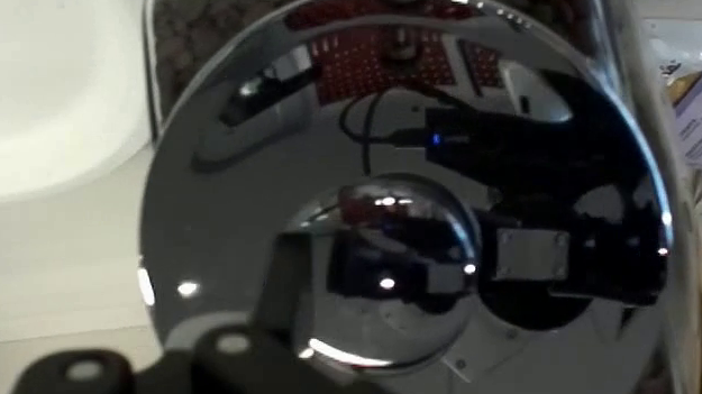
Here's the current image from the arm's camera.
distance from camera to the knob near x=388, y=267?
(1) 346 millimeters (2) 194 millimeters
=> 2
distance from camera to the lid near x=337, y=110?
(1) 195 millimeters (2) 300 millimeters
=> 1
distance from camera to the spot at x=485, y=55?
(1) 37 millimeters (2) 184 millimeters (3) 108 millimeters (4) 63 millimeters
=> 2
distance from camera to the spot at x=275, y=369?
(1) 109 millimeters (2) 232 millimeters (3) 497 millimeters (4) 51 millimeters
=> 1
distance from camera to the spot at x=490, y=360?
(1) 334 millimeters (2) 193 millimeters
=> 2
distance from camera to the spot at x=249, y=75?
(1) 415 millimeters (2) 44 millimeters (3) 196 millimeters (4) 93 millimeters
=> 3
